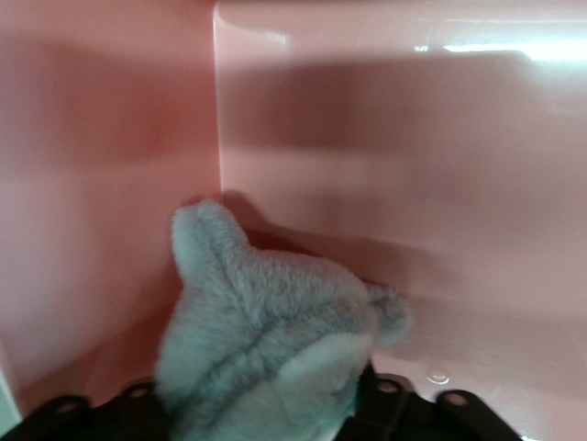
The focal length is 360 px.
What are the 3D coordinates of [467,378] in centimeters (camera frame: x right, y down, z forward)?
(7.6, 6.9, 15.6)

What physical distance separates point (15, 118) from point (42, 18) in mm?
26

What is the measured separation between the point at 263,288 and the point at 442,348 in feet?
0.292

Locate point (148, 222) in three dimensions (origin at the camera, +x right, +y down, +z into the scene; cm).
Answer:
(-5.6, 0.0, 13.4)

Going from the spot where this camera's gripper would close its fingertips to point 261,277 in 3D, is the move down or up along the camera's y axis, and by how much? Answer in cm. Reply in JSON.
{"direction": "up", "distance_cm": 4.0}

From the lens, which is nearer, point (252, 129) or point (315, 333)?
point (315, 333)

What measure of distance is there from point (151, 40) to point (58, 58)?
33mm

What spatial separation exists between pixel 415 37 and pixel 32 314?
0.145m

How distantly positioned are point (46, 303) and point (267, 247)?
0.090 metres

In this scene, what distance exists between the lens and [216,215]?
142mm

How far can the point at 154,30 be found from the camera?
0.386ft

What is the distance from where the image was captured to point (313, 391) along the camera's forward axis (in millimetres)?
106

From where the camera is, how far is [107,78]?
0.107 m

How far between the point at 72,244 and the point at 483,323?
0.153 m

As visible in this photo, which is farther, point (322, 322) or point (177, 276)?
point (177, 276)

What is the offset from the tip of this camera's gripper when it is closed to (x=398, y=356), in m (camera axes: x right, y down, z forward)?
(0.059, 0.003, 0.001)

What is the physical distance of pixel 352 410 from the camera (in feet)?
0.383

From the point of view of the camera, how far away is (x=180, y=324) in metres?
0.117

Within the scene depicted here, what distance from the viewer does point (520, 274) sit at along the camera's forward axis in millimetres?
131

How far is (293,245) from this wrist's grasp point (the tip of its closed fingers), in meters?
0.050

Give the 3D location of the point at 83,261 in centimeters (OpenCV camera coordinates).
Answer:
(-6.8, 1.2, 11.2)

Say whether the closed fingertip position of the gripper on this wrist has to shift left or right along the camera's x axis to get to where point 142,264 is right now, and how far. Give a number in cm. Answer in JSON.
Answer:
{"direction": "left", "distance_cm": 4.8}

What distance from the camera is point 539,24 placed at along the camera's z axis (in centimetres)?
10.3

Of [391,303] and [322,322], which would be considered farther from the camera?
[391,303]

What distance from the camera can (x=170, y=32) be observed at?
124 millimetres
